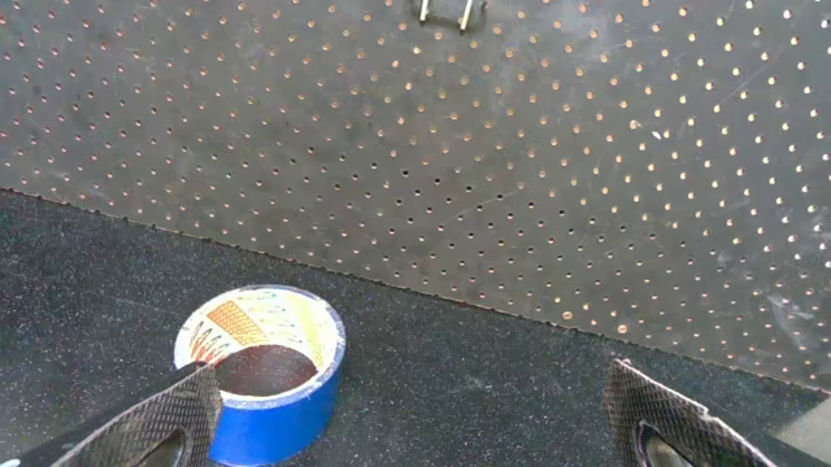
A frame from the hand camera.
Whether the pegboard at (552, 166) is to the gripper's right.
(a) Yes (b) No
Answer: a
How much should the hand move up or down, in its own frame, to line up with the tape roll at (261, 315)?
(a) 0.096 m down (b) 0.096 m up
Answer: a
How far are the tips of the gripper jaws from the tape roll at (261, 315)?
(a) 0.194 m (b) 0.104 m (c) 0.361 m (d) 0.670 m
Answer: a
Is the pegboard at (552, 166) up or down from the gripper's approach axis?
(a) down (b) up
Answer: a
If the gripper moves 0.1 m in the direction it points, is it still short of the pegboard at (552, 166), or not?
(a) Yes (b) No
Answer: a
